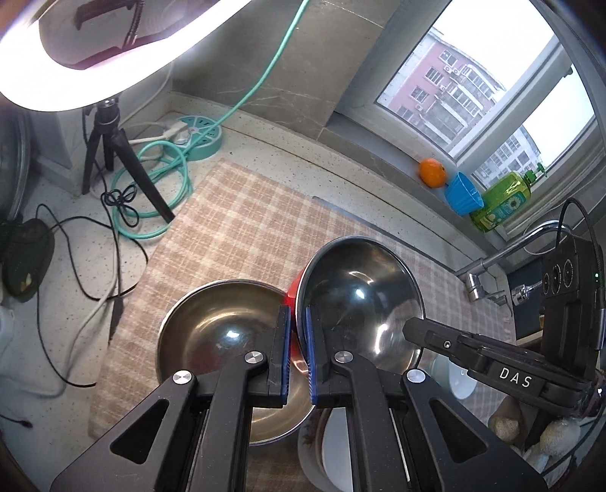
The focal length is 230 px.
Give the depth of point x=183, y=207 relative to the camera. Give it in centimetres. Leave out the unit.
26.8
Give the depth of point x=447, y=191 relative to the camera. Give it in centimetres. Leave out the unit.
48.7
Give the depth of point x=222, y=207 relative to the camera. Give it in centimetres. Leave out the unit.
30.0
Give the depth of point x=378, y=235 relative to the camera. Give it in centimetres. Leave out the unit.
39.8
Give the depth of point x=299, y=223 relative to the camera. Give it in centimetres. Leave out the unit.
33.9
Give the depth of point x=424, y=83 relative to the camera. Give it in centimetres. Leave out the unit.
37.6
